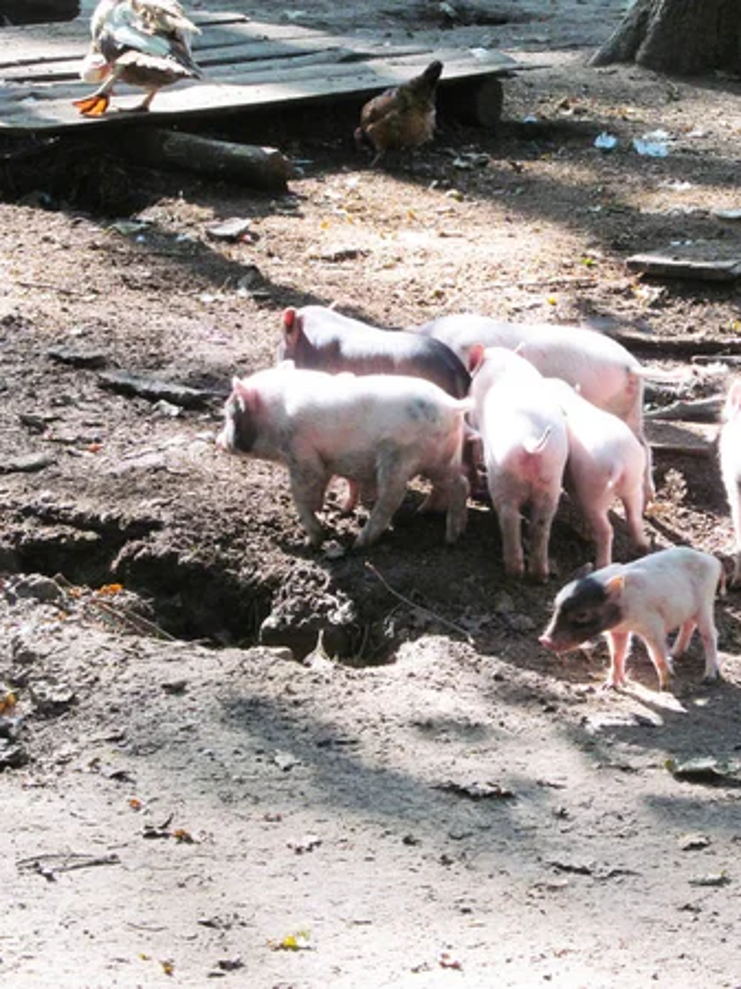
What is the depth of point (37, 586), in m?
5.97
